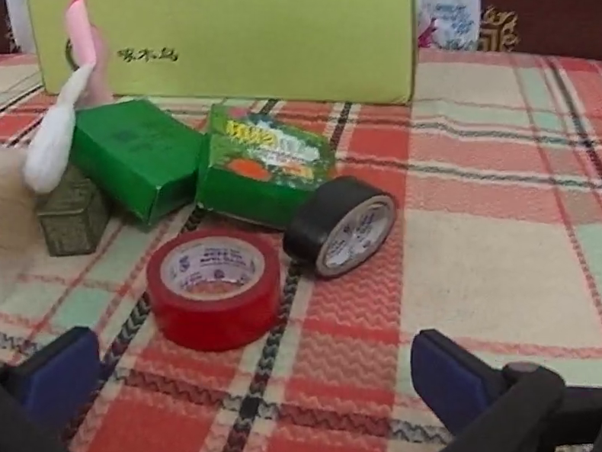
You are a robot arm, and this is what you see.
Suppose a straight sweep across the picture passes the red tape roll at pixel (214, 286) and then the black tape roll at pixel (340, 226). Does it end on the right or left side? right
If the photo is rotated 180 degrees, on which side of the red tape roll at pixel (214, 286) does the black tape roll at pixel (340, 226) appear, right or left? left
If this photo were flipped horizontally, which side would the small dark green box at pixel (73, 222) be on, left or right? right
